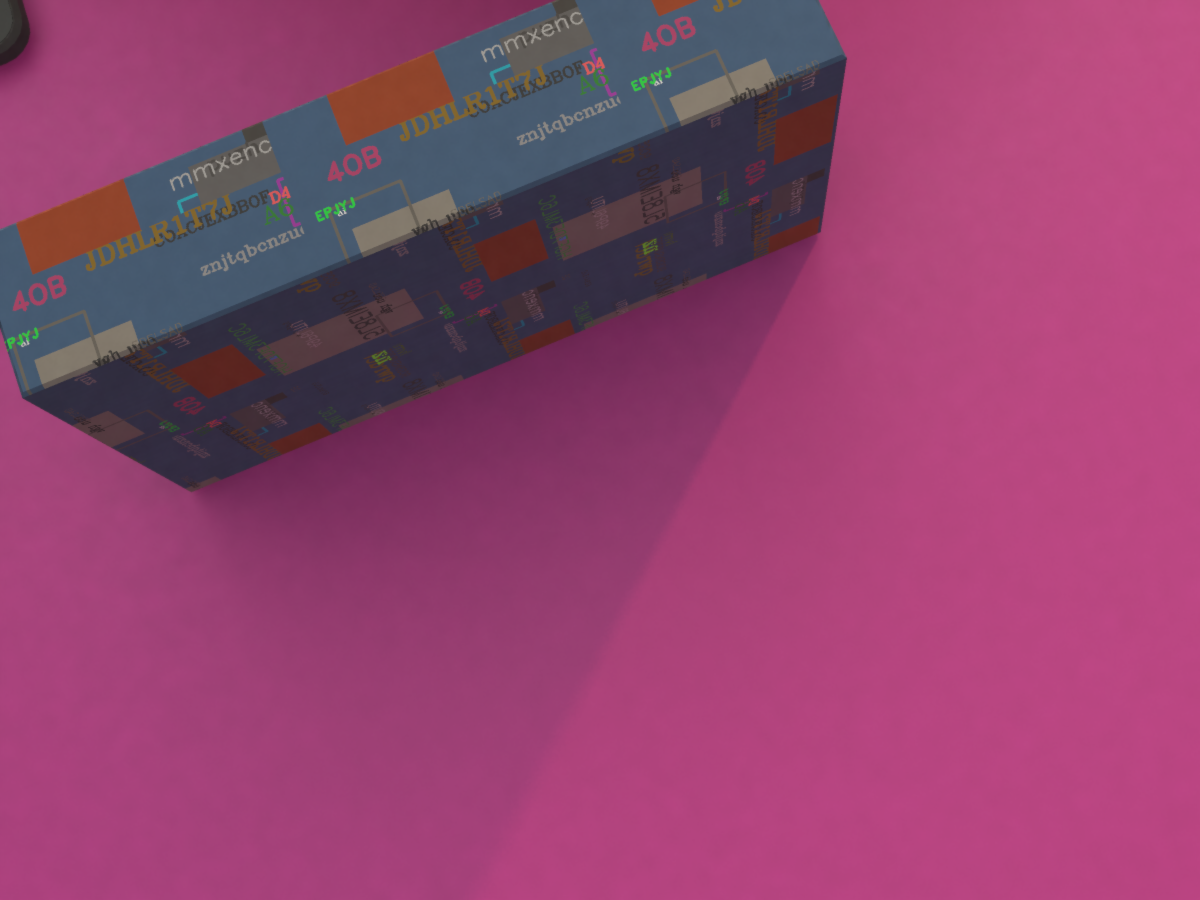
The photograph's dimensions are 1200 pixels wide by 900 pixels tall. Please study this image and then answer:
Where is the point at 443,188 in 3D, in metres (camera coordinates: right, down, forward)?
(-0.031, -0.052, 0.303)

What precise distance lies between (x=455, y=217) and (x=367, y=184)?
2.0 centimetres

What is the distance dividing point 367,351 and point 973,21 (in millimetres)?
188

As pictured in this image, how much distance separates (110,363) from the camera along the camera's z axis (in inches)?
11.91

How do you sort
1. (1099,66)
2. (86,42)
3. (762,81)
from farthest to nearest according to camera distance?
(86,42) > (1099,66) > (762,81)

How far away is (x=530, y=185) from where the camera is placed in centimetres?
30.2

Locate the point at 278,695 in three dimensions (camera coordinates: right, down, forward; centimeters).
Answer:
(-8.1, 6.2, 38.2)

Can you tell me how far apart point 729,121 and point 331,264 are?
8.6 centimetres

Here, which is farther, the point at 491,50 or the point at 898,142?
the point at 898,142

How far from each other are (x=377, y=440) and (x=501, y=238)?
94mm

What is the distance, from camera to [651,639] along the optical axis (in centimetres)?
37.7

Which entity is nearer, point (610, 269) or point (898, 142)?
point (610, 269)

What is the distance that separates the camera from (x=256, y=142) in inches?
12.16

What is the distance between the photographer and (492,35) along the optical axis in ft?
1.02

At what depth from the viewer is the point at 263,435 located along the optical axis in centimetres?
37.6

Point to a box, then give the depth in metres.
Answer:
(422, 226), 0.302 metres

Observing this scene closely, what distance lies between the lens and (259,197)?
306mm

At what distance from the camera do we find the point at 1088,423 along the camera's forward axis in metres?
0.38
